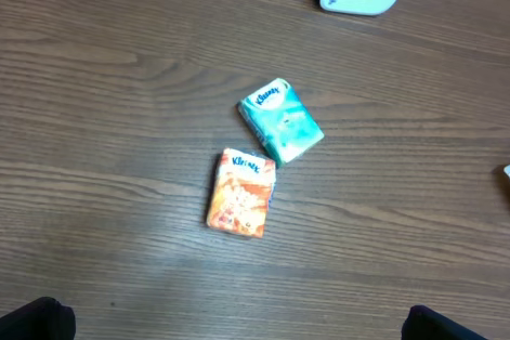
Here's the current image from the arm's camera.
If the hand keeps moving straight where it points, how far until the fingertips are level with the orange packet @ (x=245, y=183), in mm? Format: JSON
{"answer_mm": 220}

